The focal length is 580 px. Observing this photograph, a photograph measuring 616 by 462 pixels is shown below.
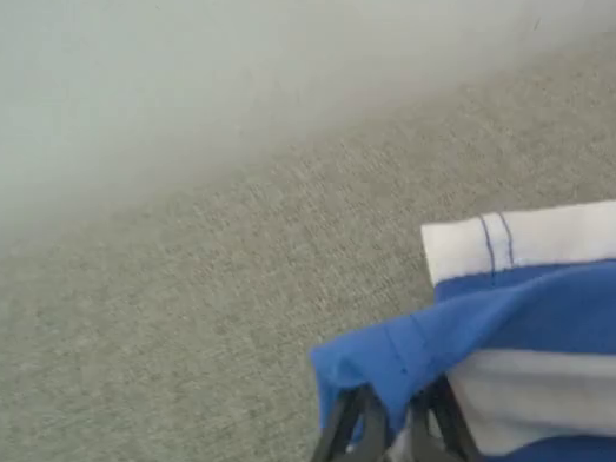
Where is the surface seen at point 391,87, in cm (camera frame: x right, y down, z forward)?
(4.3, -7.3, 30.4)

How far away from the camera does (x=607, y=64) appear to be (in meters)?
0.21

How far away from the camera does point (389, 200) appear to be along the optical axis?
0.612 feet

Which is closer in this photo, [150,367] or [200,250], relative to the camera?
[150,367]

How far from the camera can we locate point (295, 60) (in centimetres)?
28.0

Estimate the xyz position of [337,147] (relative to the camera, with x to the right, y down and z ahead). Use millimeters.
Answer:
(11, -29, 211)

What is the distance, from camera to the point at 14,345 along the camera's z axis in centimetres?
18.0

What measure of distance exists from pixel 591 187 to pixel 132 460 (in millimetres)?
149

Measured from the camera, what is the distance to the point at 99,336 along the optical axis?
17.5 centimetres

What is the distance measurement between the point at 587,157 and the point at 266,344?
0.384ft

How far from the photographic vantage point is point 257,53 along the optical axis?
0.895 feet

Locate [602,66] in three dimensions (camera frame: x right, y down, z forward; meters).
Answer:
(0.112, -0.064, 0.213)

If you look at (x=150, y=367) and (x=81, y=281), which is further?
(x=81, y=281)

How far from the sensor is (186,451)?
0.464 ft

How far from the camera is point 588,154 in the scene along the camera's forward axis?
0.18 m

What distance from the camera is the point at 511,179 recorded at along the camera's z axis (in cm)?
18.0

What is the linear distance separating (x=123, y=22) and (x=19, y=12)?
3.5 centimetres

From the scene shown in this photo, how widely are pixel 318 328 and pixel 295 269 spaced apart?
2.4 cm

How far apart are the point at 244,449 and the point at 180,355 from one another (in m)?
0.04
